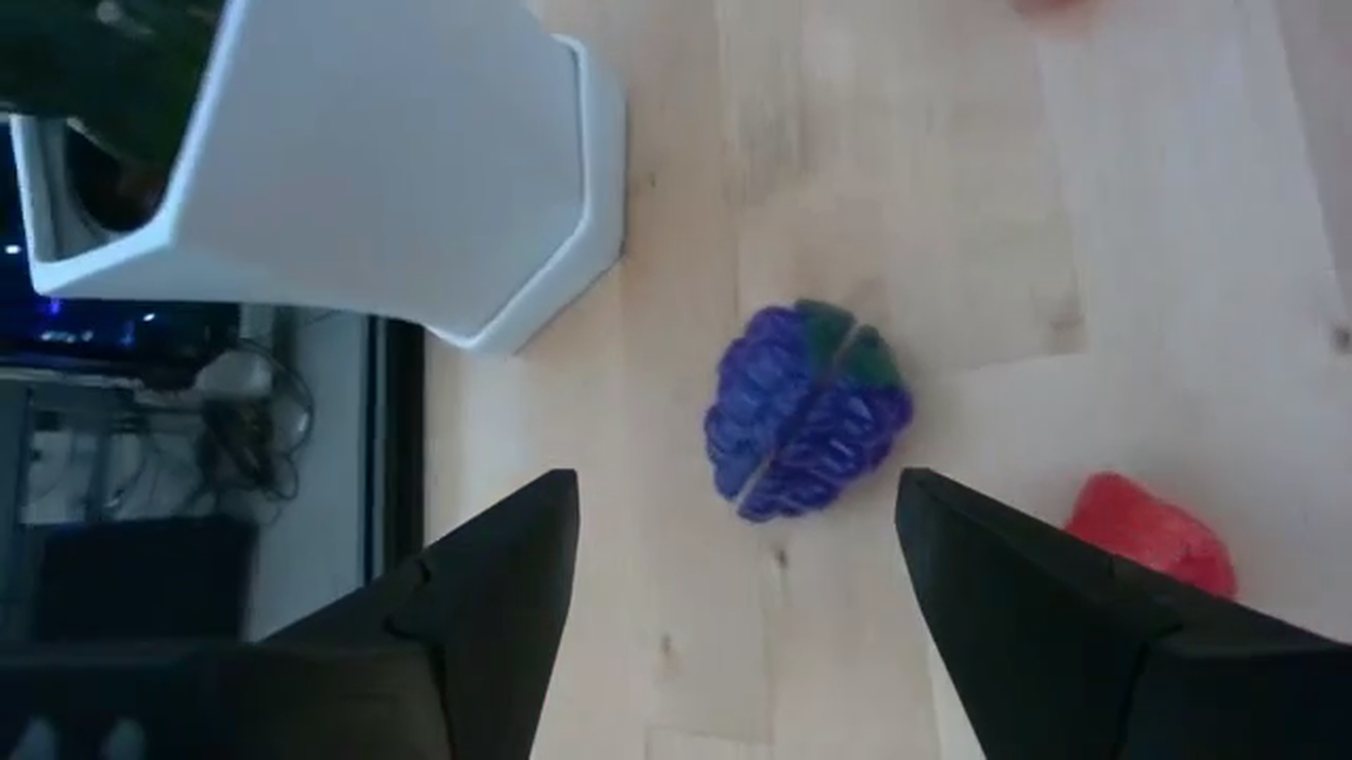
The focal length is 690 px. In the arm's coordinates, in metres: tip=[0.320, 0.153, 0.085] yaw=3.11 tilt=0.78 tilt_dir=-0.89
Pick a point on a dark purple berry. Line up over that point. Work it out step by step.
Dark purple berry: pixel (808, 412)
Going straight down, the gripper lands at: (906, 517)
Gap right in the picture: about -0.009 m
Gap up in the picture: about 0.023 m
Picture right, in the arm's axes = (cos(yaw), sin(yaw)) = (cos(3.11), sin(3.11)) = (-1.000, 0.032)
Picture up, in the arm's axes = (-sin(yaw), cos(yaw)) = (-0.032, -1.000)
Move = gap right * picture right + gap up * picture up = -0.009 * (-1.000, 0.032) + 0.023 * (-0.032, -1.000) = (0.008, -0.023) m
Target = tip + move = (0.320, 0.153) + (0.008, -0.023) = (0.328, 0.130) m
Distance to move = sqrt(0.008^2 + (-0.023)^2) = 0.024 m
Lined up before moving (within 0.02 m)? 0.024 >= 0.02, so no
